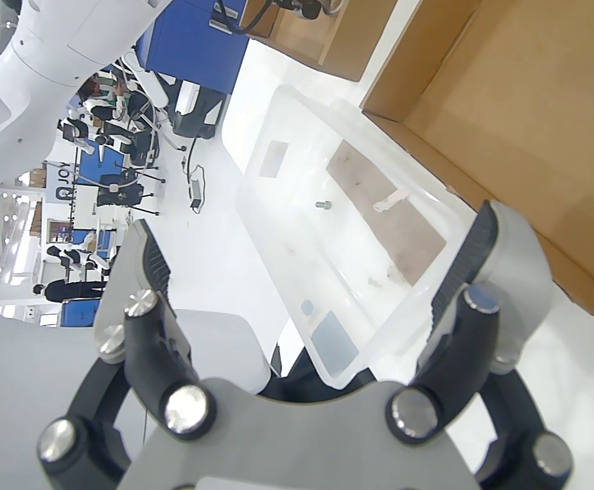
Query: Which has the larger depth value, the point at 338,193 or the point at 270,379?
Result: point at 270,379
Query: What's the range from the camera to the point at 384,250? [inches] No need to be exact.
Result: 14
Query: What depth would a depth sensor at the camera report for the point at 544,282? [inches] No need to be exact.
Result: 3
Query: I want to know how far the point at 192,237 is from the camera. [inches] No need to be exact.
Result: 114
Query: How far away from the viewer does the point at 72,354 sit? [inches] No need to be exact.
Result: 16
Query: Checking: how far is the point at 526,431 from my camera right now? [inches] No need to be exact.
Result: 3
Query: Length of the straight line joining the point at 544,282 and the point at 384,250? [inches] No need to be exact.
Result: 11
